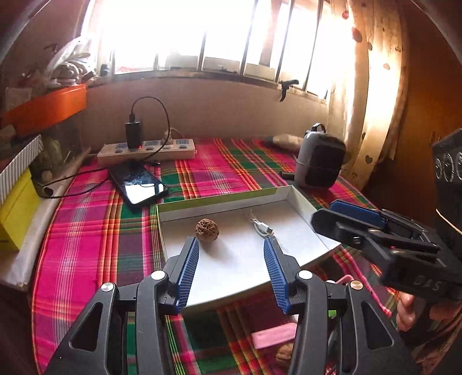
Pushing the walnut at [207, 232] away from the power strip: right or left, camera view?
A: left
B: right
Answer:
B
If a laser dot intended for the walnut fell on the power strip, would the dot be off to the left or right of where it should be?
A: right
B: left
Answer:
B
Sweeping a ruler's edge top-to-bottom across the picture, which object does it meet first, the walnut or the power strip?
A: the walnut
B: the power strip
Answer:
B
